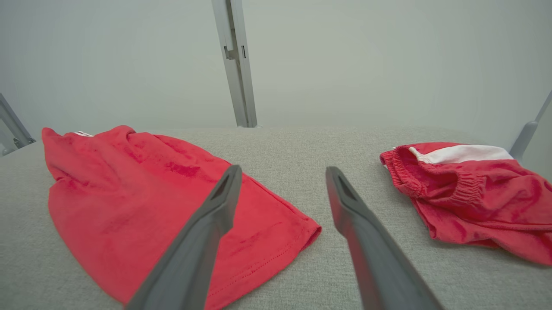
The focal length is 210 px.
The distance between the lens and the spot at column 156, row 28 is 25.0 in.
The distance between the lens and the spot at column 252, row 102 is 28.9 in.
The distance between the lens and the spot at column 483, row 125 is 27.0 in.
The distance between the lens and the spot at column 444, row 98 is 25.8 in.
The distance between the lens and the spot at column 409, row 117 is 27.6 in.
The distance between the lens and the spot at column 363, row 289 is 2.5 in.
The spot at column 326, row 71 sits 25.7 in from the camera.
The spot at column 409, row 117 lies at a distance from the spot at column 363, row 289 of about 30.7 in.
